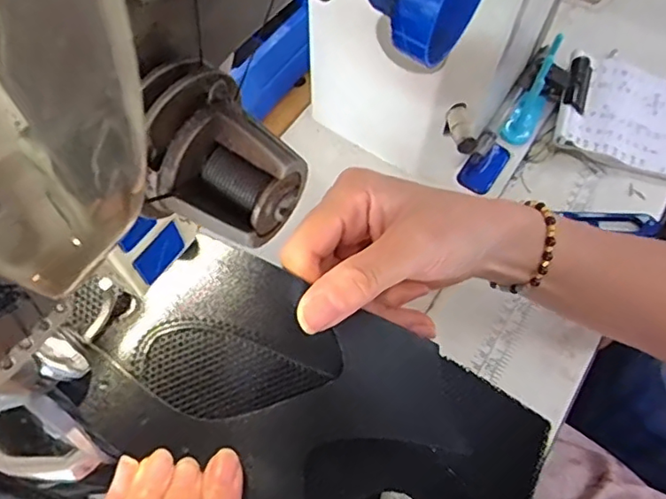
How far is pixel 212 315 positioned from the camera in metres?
0.222

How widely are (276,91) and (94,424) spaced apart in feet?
1.202

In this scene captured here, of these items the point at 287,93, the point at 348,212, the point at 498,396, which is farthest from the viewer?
the point at 287,93

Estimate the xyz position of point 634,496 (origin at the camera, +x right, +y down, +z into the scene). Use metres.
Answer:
(0.279, 0.229, 0.520)

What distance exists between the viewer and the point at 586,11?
0.593 meters

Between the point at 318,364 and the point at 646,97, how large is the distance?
1.424ft

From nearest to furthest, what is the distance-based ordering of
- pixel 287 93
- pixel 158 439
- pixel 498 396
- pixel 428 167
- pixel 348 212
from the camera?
pixel 158 439
pixel 348 212
pixel 498 396
pixel 428 167
pixel 287 93

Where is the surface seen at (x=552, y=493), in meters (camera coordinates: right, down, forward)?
(0.202, 0.225, 0.522)

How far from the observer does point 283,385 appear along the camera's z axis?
0.219 meters

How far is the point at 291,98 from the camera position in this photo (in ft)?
1.690

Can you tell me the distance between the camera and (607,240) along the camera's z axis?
0.323 m

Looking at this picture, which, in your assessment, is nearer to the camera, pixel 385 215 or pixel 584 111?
pixel 385 215

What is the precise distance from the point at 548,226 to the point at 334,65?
0.210 m

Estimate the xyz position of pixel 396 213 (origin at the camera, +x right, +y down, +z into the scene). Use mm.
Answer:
(26, -15, 239)

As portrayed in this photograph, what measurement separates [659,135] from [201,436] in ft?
1.503

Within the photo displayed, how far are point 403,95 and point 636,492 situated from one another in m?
0.428

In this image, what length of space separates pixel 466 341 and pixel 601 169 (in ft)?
0.629

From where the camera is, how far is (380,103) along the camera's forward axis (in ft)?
1.381

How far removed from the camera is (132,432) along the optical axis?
206 mm

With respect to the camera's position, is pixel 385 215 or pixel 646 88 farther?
pixel 646 88

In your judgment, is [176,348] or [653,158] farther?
[653,158]

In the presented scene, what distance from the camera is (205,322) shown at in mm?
221

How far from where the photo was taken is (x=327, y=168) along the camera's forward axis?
46.7 cm
